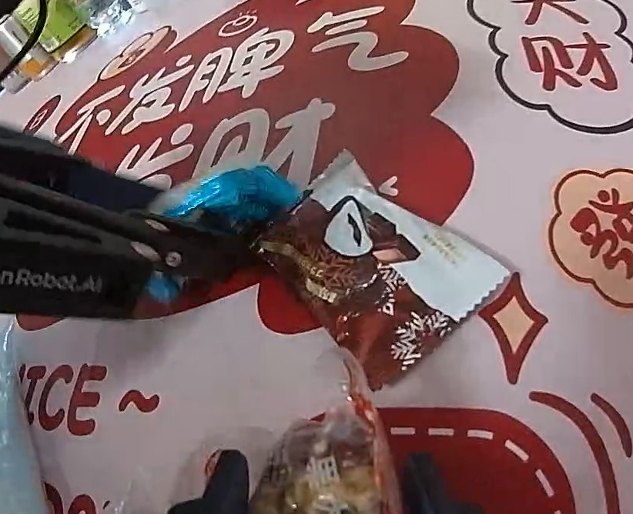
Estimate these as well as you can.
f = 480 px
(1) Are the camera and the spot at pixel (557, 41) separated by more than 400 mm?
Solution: no
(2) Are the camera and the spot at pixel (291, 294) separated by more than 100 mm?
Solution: yes
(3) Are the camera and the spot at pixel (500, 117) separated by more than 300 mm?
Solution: no
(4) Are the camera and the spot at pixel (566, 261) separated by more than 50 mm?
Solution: yes
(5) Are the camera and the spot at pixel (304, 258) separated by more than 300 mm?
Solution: no
